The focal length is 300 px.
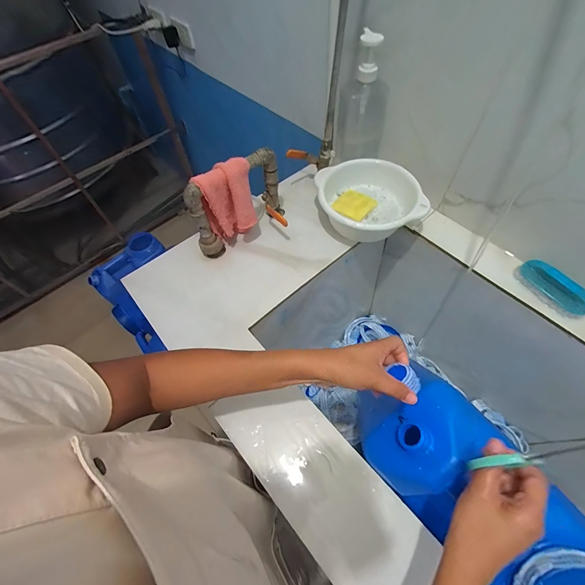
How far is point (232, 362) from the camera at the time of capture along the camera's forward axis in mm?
344

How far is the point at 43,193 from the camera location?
1237 millimetres

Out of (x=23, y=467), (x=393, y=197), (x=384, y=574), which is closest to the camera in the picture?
(x=23, y=467)

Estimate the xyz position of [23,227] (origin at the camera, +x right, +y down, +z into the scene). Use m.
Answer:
(-1.175, -0.283, 1.291)

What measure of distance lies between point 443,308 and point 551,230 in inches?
13.53

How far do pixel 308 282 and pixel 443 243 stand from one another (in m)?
0.299

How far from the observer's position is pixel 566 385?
2.050ft

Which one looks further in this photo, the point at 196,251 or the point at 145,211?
the point at 145,211

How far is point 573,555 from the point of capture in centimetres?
32.3

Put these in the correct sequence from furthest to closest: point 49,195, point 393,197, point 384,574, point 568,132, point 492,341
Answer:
point 49,195
point 492,341
point 393,197
point 568,132
point 384,574

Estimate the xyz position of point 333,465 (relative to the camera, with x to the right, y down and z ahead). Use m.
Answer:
(0.060, 0.253, 0.432)

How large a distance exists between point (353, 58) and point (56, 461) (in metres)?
0.759

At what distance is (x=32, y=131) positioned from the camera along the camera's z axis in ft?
3.476

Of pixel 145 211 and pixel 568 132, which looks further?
pixel 145 211

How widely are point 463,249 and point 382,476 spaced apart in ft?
1.502

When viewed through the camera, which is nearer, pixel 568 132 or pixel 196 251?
pixel 568 132

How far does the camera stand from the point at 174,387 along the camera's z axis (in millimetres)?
331

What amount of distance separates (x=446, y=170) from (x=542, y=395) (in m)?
0.544

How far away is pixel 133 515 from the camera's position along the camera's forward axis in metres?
0.180

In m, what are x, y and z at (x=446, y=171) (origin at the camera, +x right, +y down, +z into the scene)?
(0.313, -0.244, 0.597)

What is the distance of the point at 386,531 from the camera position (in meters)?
0.378

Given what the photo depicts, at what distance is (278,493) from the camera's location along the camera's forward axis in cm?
42.1

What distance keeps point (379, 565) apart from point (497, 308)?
607 mm
